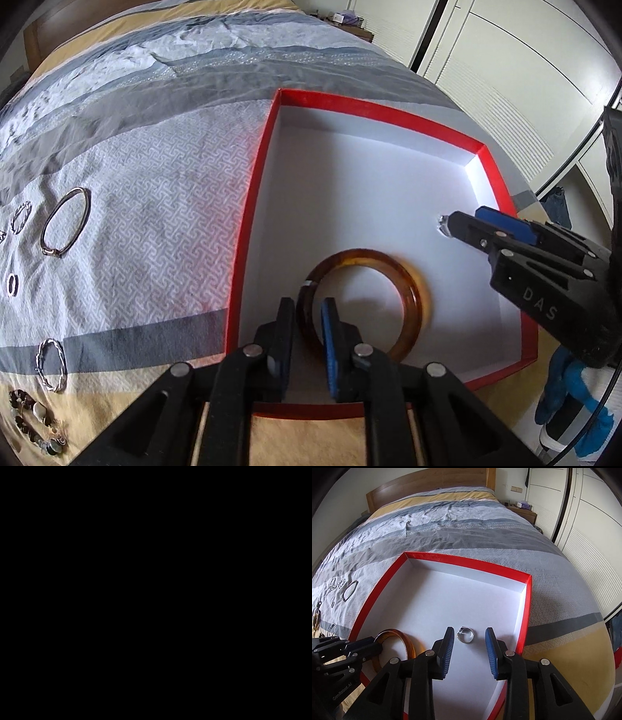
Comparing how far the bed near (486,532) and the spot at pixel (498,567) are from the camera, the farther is the bed near (486,532).
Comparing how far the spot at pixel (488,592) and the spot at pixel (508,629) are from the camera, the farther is the spot at pixel (488,592).
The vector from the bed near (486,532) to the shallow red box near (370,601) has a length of 33.2 cm.
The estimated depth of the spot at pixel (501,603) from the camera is 15.5 cm.
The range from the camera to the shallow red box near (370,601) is 13.4 cm.
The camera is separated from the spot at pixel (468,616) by 15.1 cm.
